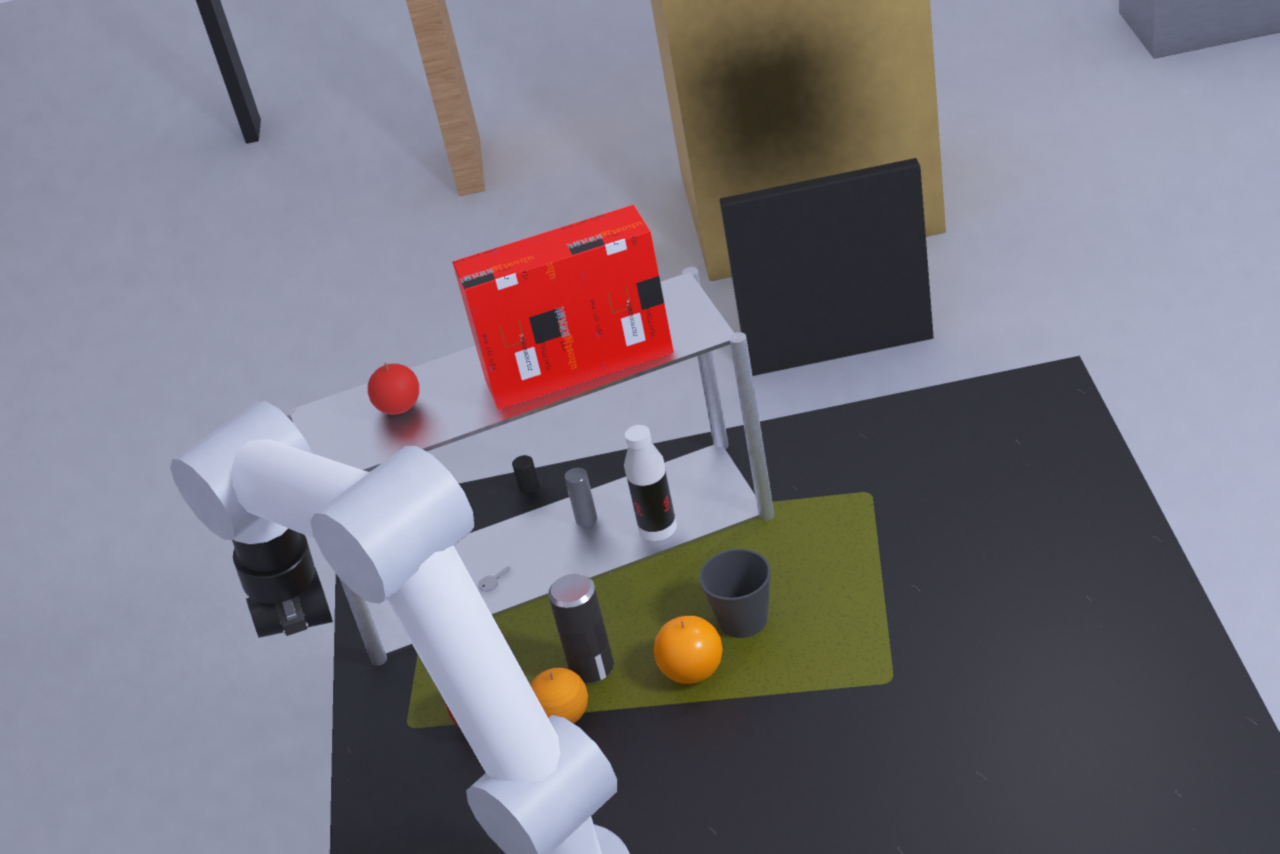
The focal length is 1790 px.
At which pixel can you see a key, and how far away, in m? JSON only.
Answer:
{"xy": [491, 580], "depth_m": 2.226}

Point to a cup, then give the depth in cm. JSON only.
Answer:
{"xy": [738, 591], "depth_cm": 212.7}

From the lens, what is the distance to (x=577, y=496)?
2.246 m

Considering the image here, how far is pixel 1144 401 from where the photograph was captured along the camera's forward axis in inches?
146.17

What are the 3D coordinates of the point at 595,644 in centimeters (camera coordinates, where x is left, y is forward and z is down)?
(5.1, 203.9, 24.7)

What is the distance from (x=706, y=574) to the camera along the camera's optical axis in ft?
6.854

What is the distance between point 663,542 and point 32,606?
6.743 ft

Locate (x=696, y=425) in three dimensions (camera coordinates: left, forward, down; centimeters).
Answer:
(-12.3, 389.4, -0.3)

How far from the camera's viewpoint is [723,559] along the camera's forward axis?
2.102m

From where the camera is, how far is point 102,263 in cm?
484.0

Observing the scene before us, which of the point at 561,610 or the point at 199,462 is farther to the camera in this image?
the point at 561,610

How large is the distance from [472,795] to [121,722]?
195.6 centimetres

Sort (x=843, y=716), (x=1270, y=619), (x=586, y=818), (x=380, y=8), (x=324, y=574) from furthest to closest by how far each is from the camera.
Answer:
(x=380, y=8), (x=324, y=574), (x=1270, y=619), (x=843, y=716), (x=586, y=818)

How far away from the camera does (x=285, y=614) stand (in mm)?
1921

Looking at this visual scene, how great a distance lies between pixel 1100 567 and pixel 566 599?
624 millimetres

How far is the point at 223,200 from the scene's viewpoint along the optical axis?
4995mm

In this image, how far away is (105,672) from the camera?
3.602 metres

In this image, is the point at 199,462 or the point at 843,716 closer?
the point at 199,462

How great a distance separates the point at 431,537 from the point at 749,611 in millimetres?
562
